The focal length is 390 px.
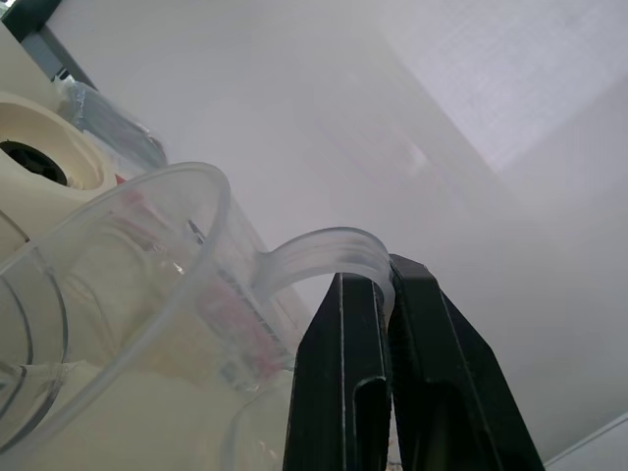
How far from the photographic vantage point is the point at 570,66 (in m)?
0.482

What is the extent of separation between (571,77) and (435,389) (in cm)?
57.5

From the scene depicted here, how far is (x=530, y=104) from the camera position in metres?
0.503

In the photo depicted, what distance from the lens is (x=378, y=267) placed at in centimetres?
8.3

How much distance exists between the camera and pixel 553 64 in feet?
1.596

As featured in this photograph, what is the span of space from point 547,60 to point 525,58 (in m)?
0.026

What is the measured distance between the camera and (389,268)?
83 mm

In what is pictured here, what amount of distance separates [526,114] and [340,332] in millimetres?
552

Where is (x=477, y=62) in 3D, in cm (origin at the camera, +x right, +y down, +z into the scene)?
(22.2, -23.2, 50.7)

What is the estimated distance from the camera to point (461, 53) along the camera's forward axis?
50.9cm

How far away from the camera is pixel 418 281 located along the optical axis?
79 millimetres

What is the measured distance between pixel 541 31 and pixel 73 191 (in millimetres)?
556

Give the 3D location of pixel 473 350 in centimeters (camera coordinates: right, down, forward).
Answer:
(2.8, 2.0, 6.6)

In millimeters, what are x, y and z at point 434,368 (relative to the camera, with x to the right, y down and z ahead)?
(20, 21, 61)

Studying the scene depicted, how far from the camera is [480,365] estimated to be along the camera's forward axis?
0.064 m

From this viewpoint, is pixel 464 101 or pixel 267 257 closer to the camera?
pixel 267 257

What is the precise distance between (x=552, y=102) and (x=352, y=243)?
21.30 inches

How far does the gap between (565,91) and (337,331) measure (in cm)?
57.0

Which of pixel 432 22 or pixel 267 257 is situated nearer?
pixel 267 257

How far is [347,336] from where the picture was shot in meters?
0.066
